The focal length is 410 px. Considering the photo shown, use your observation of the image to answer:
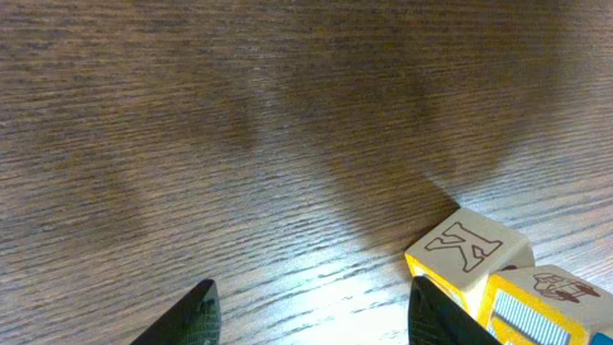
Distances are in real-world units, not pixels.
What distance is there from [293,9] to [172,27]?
3.2 cm

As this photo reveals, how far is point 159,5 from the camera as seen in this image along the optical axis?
0.094 meters

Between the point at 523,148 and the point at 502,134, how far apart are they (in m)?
0.016

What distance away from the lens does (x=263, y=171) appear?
11.8 cm

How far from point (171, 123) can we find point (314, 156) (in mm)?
42

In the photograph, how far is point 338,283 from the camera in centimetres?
14.2

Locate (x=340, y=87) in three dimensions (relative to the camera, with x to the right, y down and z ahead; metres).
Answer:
(0.010, -0.025, 0.121)

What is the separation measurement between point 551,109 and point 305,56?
4.55 inches

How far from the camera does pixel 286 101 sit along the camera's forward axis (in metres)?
0.115

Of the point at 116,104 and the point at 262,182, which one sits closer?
the point at 116,104

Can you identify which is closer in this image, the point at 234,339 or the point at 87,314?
the point at 87,314

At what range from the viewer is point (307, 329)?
0.142 m

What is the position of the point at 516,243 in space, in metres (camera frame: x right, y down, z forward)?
(0.070, 0.024, 0.136)

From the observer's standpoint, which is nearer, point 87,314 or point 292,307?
point 87,314

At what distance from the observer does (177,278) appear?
11.6cm

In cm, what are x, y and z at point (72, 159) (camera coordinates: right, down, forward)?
(-5.4, -0.3, 9.6)

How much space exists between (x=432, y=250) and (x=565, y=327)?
4.8 centimetres

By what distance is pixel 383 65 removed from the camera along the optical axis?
0.410 feet

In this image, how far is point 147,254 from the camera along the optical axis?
111 mm

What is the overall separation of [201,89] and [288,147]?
1.17 inches

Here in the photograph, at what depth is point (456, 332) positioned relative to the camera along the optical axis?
68 millimetres

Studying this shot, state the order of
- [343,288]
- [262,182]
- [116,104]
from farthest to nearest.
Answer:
1. [343,288]
2. [262,182]
3. [116,104]

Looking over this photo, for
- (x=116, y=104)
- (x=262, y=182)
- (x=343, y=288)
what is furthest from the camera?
(x=343, y=288)
